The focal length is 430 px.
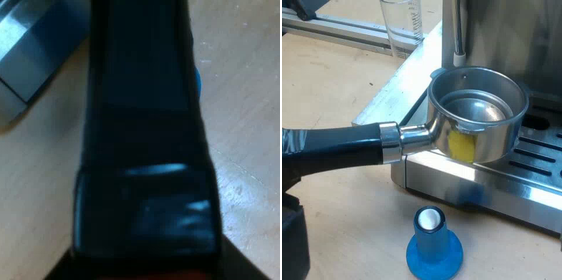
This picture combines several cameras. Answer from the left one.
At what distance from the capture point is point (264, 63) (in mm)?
260

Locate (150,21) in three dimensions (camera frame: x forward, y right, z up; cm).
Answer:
(8.8, 0.2, 2.4)

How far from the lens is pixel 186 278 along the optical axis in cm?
7.7

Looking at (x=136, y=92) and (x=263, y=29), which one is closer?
(x=136, y=92)

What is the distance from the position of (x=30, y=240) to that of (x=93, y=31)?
171mm

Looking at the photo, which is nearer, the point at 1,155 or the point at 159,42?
the point at 159,42

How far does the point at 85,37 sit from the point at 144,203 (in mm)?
197

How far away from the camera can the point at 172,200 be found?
0.075 metres

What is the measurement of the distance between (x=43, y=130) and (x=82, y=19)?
65 mm

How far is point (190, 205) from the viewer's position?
7.5cm

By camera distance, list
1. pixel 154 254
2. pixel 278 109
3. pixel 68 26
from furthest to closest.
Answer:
1. pixel 278 109
2. pixel 68 26
3. pixel 154 254

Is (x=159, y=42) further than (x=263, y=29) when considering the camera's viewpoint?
No

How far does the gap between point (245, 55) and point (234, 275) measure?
0.649ft

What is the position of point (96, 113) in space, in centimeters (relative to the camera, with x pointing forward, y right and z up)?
(8.0, -0.8, 0.5)

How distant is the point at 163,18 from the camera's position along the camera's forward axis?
0.289 feet

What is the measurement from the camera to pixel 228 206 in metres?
0.240

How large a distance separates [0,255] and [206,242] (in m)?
0.185

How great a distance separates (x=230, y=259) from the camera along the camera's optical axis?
0.296 feet

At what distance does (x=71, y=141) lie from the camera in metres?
0.248

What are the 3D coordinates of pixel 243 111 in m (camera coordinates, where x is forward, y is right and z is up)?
(0.253, 0.059, 0.016)

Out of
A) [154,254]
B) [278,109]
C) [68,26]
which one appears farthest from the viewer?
[278,109]

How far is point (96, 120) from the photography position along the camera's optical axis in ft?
0.261

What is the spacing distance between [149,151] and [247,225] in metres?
0.176
